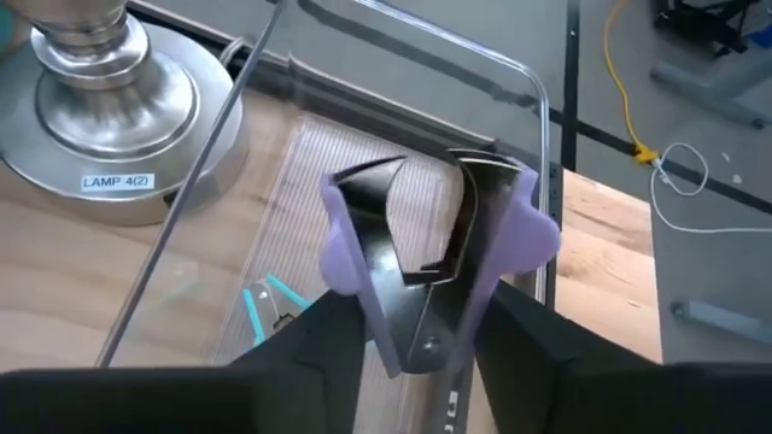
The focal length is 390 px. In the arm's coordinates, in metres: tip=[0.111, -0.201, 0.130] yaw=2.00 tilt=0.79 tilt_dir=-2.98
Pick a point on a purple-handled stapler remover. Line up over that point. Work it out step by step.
Purple-handled stapler remover: pixel (378, 251)
Going straight down, the gripper lands at: (420, 285)
Gap right in the picture: about -0.019 m
Gap up in the picture: about 0.000 m
Picture right, in the arm's axes = (cos(yaw), sin(yaw)) = (cos(2.00), sin(2.00)) = (-0.416, 0.909)
Picture up, in the arm's axes = (-sin(yaw), cos(yaw)) = (-0.909, -0.416)
Move = gap right * picture right + gap up * picture up = -0.019 * (-0.416, 0.909) + 0.000 * (-0.909, -0.416) = (0.008, -0.017) m
Goal = tip + move = (0.111, -0.201) + (0.008, -0.017) = (0.119, -0.218) m
Distance to move = sqrt(0.008^2 + (-0.017)^2) = 0.019 m
Lined up before moving (within 0.02 m)? 0.019 < 0.02, so yes
